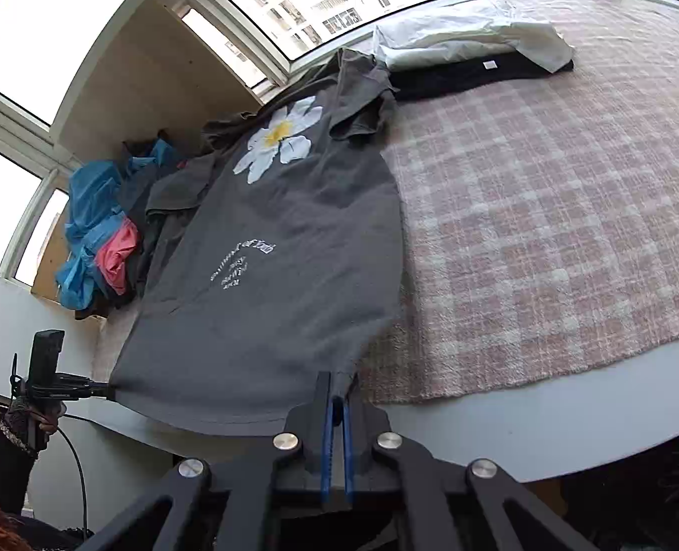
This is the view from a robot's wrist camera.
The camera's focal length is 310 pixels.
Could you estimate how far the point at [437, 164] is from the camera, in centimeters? 29.0 centimeters.
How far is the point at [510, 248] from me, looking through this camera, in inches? I'd estimate 8.6 inches.
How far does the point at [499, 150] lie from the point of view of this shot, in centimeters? About 25.7 centimeters from the camera.
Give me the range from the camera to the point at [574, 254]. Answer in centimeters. It's 18.6 centimeters away.
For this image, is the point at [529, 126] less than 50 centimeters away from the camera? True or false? true
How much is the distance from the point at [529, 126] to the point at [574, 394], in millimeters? 258 millimeters
